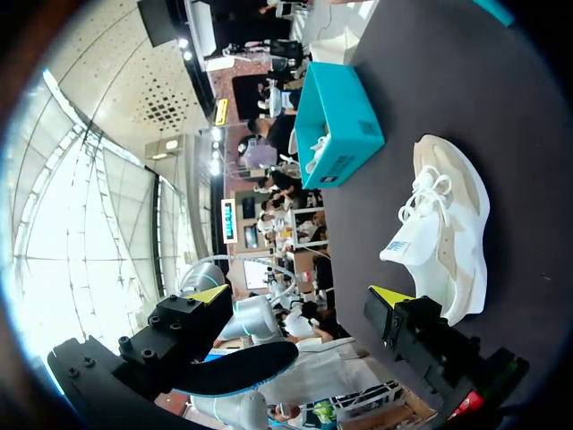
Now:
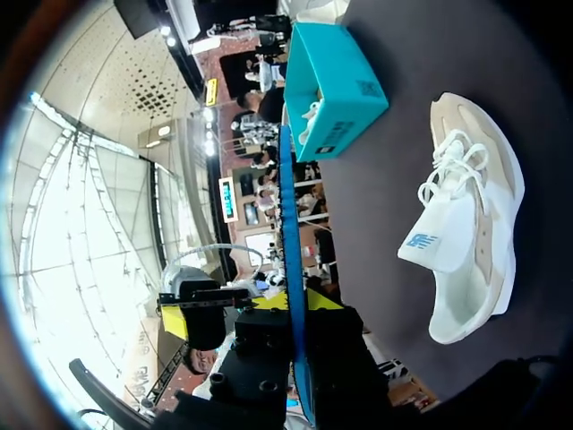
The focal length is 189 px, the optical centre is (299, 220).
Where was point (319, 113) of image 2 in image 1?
[325, 147]
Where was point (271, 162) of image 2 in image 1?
[275, 187]
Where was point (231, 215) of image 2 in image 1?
[231, 236]
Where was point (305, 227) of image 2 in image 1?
[304, 254]
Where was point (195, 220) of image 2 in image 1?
[194, 238]
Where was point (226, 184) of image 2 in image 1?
[228, 205]
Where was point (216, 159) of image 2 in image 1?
[220, 179]
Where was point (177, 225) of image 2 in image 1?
[176, 240]
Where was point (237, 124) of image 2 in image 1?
[244, 146]
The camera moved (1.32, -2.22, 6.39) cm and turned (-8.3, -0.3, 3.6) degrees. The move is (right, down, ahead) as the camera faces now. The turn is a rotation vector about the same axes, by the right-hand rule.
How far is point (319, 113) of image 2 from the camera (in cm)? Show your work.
Match in image 1: (325, 147)
Lens distortion: too large to triangulate
Depth by eye ≈ 31.7 cm
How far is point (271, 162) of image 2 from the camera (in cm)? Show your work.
Match in image 1: (275, 187)
Lens distortion: small
Without the rotation = (275, 187) rotated by (8.3, 0.3, -3.6) degrees = (272, 160)
Parallax in y = 160 - 162 = -2 px, too small to triangulate
Depth by eye ≈ 294.6 cm
